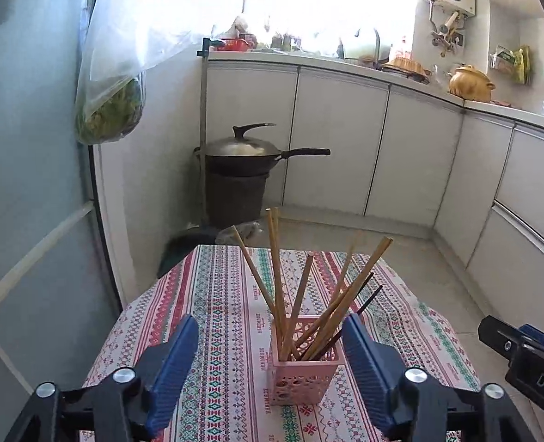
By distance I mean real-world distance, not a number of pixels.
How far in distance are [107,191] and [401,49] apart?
1864mm

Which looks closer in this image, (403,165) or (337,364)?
(337,364)

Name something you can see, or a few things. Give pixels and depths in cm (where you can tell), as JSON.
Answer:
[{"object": "chopsticks", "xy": [300, 293]}, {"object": "pink holder", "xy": [303, 380], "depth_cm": 28.7}]

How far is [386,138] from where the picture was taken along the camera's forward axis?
1.194 meters

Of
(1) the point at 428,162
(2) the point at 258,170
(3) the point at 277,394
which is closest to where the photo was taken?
(3) the point at 277,394

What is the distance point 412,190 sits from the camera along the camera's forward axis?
4.235 feet

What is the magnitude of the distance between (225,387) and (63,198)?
0.340 m

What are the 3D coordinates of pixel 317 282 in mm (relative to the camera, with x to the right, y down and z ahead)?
(91, 122, 553)

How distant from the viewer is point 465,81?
989 millimetres

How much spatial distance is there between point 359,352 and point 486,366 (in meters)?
0.950

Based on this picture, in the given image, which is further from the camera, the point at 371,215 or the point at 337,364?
the point at 371,215

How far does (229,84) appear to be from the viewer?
1147 mm

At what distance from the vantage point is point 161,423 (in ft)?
0.210

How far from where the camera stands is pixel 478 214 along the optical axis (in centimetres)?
96.9

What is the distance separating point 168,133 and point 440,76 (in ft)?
4.908

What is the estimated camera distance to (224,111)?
3.933 feet

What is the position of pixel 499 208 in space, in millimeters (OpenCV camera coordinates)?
(868, -75, 836)

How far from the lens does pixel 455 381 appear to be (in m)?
0.339
